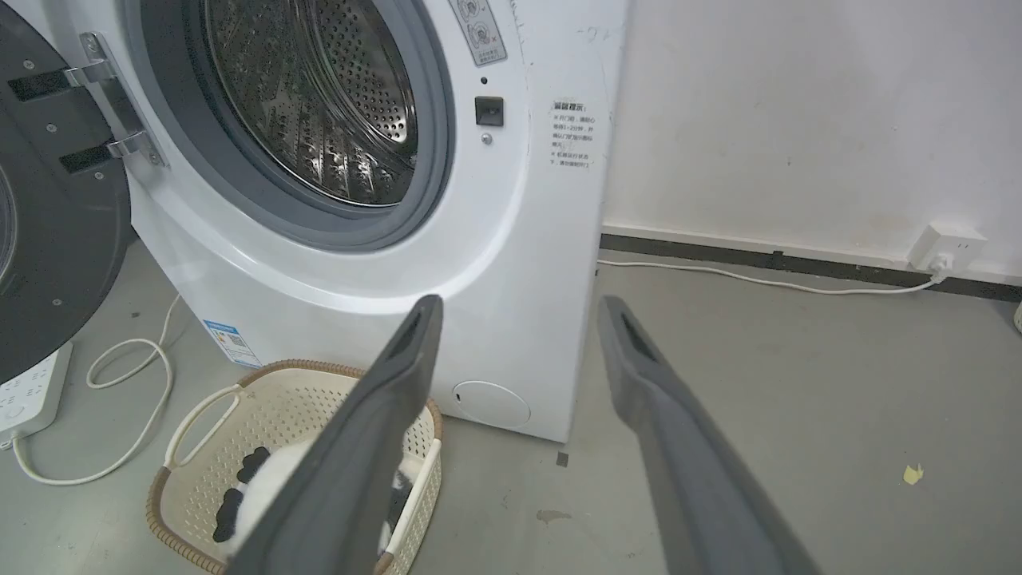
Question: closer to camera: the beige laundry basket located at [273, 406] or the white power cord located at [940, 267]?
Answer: That would be the beige laundry basket.

